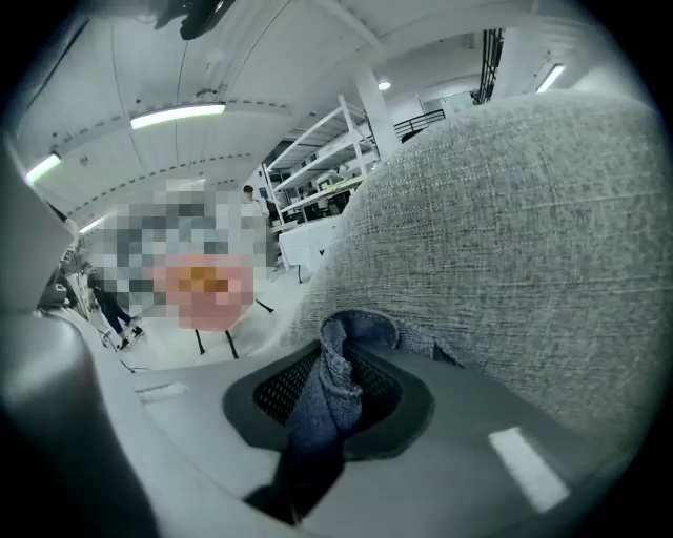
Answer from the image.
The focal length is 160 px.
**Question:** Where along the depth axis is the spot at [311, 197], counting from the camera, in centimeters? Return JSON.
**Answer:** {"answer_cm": 216.6}

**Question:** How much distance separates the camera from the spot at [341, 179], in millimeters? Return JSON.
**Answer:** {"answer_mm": 2178}

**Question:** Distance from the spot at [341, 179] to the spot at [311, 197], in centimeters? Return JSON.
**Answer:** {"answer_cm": 51.4}

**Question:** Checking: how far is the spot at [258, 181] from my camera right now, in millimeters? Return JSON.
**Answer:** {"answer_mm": 5231}

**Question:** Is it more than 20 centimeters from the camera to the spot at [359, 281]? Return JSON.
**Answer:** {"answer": false}

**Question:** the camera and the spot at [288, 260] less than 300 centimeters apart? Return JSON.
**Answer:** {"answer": true}

